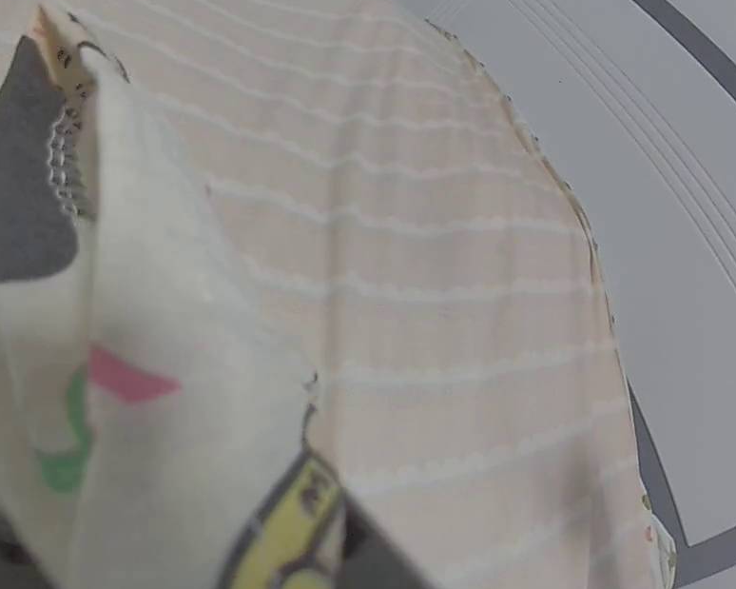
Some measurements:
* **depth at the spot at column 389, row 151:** 58.2 centimeters.
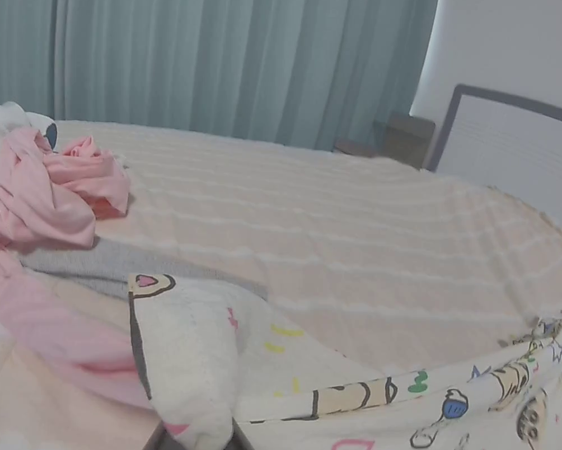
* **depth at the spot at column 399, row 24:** 134.1 centimeters.
